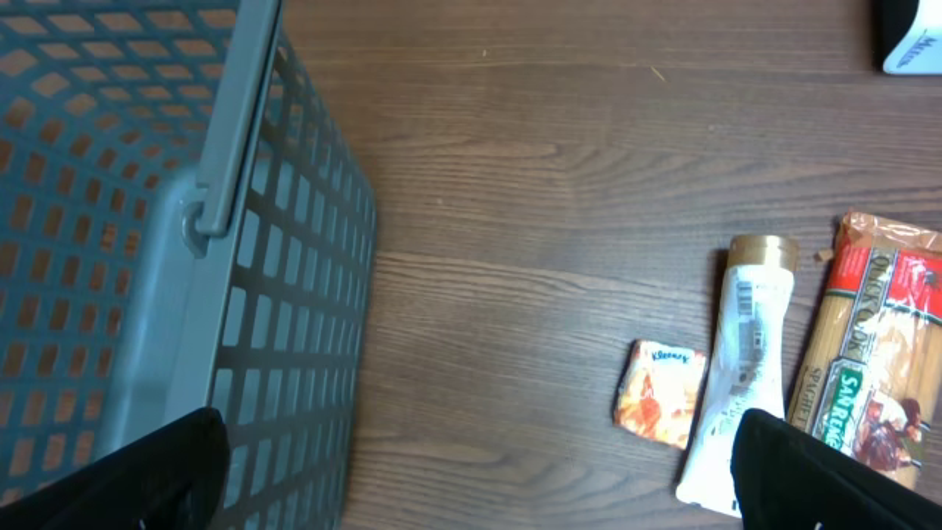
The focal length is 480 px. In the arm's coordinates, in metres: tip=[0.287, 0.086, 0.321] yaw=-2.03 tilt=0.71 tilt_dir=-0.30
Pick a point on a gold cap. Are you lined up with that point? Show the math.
Gold cap: pixel (754, 249)
Spot straight below the gripper: (523, 396)
Offset right in the image ≈ 0.180 m
Offset up in the image ≈ 0.111 m
Image right, in the arm's axes = (cos(yaw), sin(yaw)) = (cos(-2.03), sin(-2.03)) = (-0.443, -0.896)
Image up, in the arm's axes = (-sin(yaw), cos(yaw)) = (0.896, -0.443)
Move = offset right × image right + offset up × image up = 0.180 × (-0.443, -0.896) + 0.111 × (0.896, -0.443) = (0.020, -0.210) m
New position = tip + move = (0.287, 0.086) + (0.020, -0.210) = (0.307, -0.124) m
Distance to move = √(0.020² + (-0.210)²) = 0.211 m
Lined up (within 0.02 m)? 0.211 ≥ 0.02, so no
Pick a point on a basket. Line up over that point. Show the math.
Basket: pixel (192, 112)
Spot straight below the gripper: (523, 396)
Offset right in the image ≈ -0.270 m
Offset up in the image ≈ 0.229 m
Image right, in the arm's axes = (cos(yaw), sin(yaw)) = (cos(-2.03), sin(-2.03)) = (-0.443, -0.896)
Image up, in the arm's axes = (-sin(yaw), cos(yaw)) = (0.896, -0.443)
Move = offset right × image right + offset up × image up = -0.270 × (-0.443, -0.896) + 0.229 × (0.896, -0.443) = (0.325, 0.140) m
New position = tip + move = (0.287, 0.086) + (0.325, 0.140) = (0.612, 0.226) m
Distance to move = √(0.325² + 0.140²) = 0.354 m
Lined up to begin with (within 0.02 m)? 0.354 ≥ 0.02, so no
